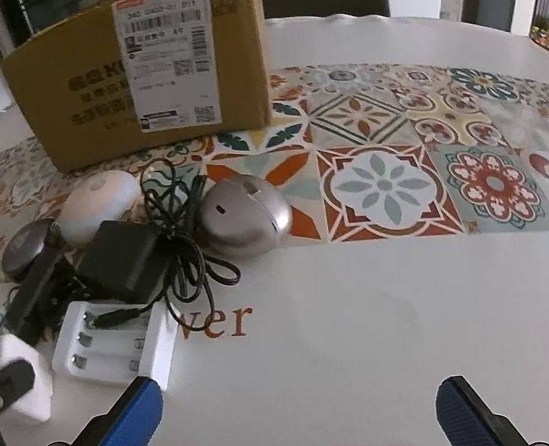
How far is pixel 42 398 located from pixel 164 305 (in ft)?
0.327

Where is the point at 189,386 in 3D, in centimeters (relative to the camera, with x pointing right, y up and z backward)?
(-4.5, -8.2, -15.6)

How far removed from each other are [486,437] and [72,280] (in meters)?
0.241

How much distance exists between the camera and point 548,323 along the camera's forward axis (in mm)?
146

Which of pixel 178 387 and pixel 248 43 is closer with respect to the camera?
pixel 178 387

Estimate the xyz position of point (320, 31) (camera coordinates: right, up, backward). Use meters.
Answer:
(0.072, 0.337, -0.523)

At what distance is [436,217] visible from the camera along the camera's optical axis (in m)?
0.209

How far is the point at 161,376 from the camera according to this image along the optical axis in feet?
0.508

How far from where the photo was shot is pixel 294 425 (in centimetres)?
13.7

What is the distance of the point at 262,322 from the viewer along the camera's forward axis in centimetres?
17.6

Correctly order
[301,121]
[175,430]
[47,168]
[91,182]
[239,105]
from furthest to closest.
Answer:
[47,168]
[301,121]
[239,105]
[91,182]
[175,430]

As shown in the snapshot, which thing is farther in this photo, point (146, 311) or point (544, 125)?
point (544, 125)

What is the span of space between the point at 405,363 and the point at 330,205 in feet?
0.380

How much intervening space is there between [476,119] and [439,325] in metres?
0.238

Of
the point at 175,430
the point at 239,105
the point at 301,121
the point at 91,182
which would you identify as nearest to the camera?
the point at 175,430

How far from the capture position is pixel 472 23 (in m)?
2.743

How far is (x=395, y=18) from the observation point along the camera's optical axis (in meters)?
0.583

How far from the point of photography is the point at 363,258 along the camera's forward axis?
0.637 feet

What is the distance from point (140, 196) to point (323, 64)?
289 mm

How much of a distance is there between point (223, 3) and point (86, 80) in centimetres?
13.2

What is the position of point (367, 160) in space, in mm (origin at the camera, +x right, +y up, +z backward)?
(70, 50, -256)

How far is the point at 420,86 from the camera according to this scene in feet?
1.122

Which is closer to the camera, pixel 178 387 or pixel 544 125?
pixel 178 387
